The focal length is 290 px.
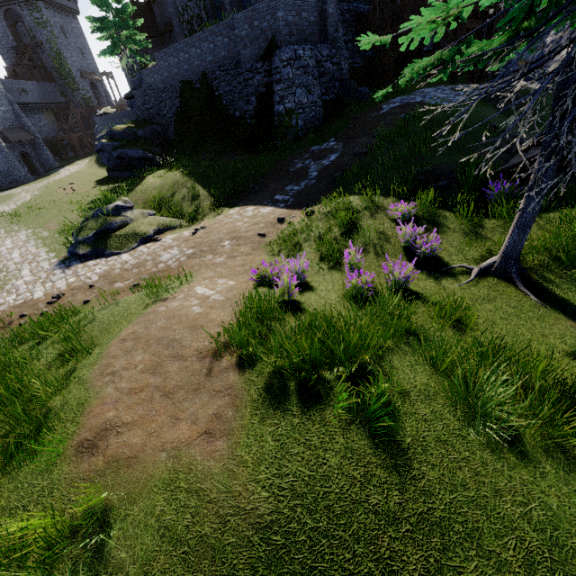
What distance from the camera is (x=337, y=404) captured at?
10.8 ft

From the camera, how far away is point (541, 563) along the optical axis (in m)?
2.20

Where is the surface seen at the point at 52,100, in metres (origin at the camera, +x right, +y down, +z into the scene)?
(-36.39, -29.01, 44.53)

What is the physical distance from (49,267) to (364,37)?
12770mm

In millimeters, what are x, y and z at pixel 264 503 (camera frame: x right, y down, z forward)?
(-225, 2035, 2719)

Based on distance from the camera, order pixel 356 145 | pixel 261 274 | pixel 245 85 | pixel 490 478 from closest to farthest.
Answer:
pixel 490 478 → pixel 261 274 → pixel 356 145 → pixel 245 85

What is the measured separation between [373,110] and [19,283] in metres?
16.4

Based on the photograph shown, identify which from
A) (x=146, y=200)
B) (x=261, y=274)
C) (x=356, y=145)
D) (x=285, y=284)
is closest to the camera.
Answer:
(x=285, y=284)

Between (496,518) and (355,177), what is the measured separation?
9.36 m

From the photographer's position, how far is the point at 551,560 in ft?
7.22

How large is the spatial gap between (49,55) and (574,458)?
7075cm

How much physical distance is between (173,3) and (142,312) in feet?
119

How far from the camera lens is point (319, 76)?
1561 cm

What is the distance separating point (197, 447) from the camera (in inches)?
128

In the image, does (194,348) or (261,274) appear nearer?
(194,348)

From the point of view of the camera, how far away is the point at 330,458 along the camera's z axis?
113 inches

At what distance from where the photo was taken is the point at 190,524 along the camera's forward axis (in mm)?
2699

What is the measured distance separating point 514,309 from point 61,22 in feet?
237

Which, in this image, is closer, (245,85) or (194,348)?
(194,348)

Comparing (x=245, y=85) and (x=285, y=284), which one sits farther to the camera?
(x=245, y=85)

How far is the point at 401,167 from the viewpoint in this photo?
9.11 meters

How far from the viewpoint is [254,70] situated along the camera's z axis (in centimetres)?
1617

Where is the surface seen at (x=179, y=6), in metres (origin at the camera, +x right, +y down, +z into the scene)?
(-8.94, -23.19, 23.75)
